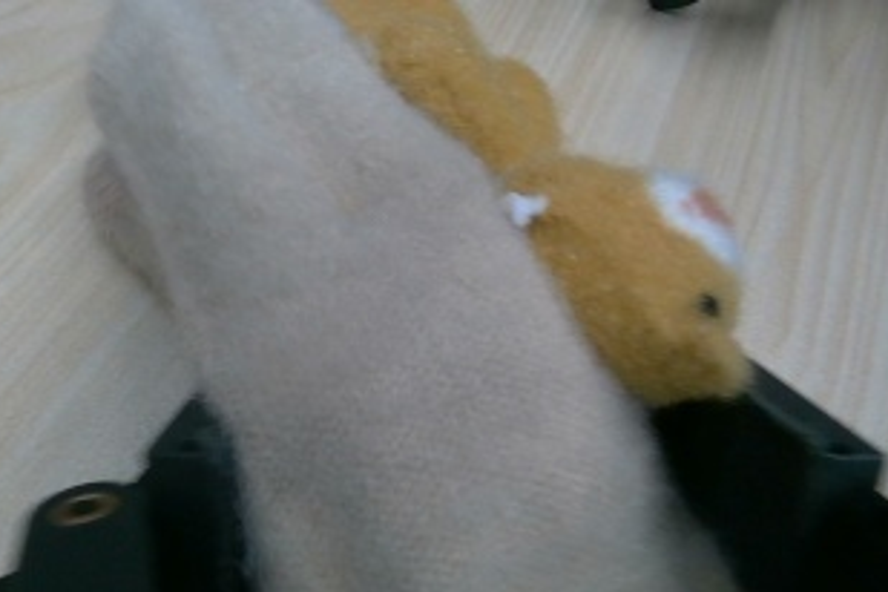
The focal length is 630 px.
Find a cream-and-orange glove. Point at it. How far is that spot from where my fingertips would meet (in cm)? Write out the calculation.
Where the fingertips would meet: pixel (478, 386), depth ≈ 11.4 cm
Cream-and-orange glove: pixel (421, 375), depth ≈ 7.3 cm
Ahead = object depth - fingertip depth = 7.3 - 11.4 = -4.1 cm
Right of the fingertips ≈ -1.0 cm
Down from the fingertips ≈ -0.4 cm
Distance = sqrt(ahead^2 + right^2 + down^2) = sqrt((-4.1)^2 + (-1.0)^2 + (-0.4)^2) = 4.2 cm
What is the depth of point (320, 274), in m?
0.080
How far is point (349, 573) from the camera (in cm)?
7.1
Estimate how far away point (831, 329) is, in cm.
13.5
